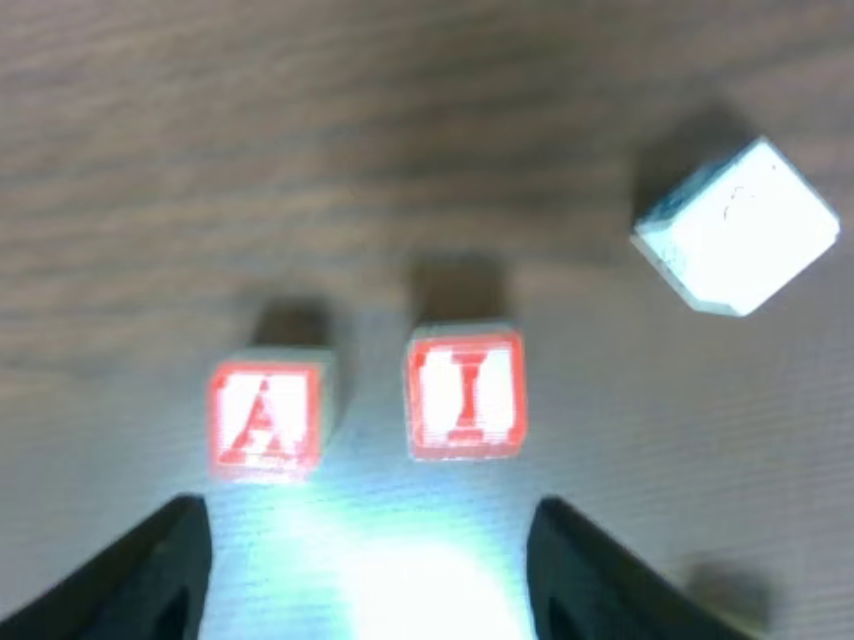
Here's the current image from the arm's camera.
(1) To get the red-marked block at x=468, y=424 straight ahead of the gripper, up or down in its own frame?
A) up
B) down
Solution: B)
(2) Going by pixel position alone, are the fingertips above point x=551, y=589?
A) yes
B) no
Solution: A)
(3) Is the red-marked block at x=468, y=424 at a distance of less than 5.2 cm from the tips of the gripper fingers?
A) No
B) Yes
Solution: A)
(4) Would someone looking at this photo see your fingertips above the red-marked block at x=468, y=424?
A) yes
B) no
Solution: B)
